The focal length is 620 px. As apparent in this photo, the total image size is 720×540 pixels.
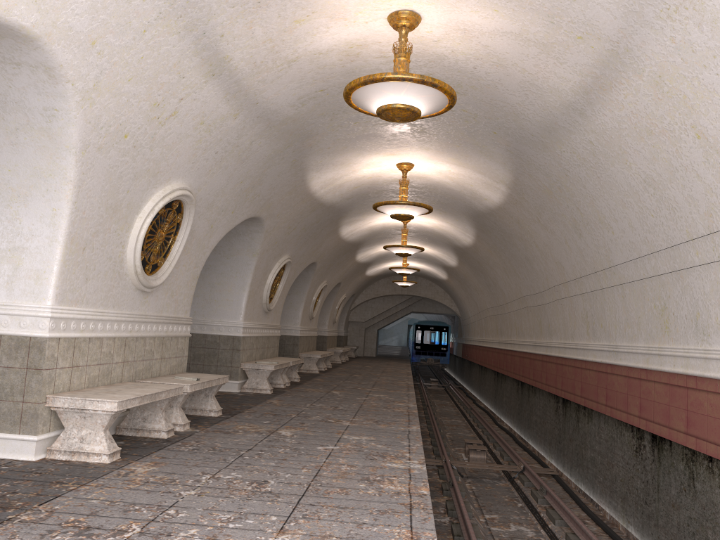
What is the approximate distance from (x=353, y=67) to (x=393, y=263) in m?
18.1

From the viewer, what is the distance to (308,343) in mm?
18558

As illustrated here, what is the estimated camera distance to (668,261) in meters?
6.19

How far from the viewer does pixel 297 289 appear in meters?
16.9

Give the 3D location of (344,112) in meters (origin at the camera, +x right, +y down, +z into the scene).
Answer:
(-0.19, -1.96, 7.79)

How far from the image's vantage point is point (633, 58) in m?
4.83

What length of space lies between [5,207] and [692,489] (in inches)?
262

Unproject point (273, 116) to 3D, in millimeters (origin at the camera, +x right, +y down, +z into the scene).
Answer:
(-986, -1745, 7081)

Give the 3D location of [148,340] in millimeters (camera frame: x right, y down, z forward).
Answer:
(-2382, 797, 7030)

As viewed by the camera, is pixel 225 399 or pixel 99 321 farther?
pixel 225 399

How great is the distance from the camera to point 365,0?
17.4ft

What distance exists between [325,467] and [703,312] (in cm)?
366

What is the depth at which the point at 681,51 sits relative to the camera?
4346mm

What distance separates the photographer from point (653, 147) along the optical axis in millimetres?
5501

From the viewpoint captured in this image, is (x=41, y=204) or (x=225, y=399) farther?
(x=225, y=399)

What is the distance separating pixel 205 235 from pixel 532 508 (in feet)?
19.3

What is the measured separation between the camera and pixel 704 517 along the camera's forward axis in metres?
5.69

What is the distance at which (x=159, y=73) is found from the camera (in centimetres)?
505

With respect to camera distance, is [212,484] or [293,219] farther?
[293,219]

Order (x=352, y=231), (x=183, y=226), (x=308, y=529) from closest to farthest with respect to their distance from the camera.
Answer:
1. (x=308, y=529)
2. (x=183, y=226)
3. (x=352, y=231)

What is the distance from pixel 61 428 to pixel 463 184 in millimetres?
7604

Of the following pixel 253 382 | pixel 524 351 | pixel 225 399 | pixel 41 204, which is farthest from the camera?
pixel 524 351

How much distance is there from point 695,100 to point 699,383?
2.63 m
